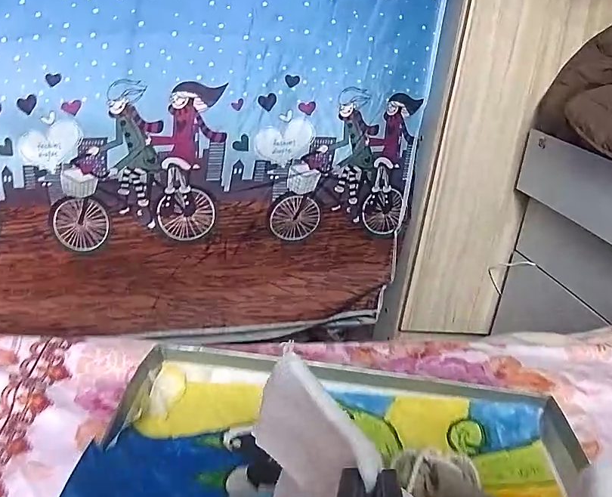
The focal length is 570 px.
Between the spot at pixel x=84, y=399 and the spot at pixel x=385, y=184, which is nearer the lens? the spot at pixel x=84, y=399
Need to know if the spot at pixel x=59, y=177 is further from the camera than the spot at pixel x=381, y=177. True or false? false
Which is nearer to the camera, would you say: the spot at pixel x=254, y=480 or the spot at pixel x=343, y=281? the spot at pixel x=254, y=480
How far is the spot at pixel x=27, y=144 from me, looking through this camera, in m? 0.841 m
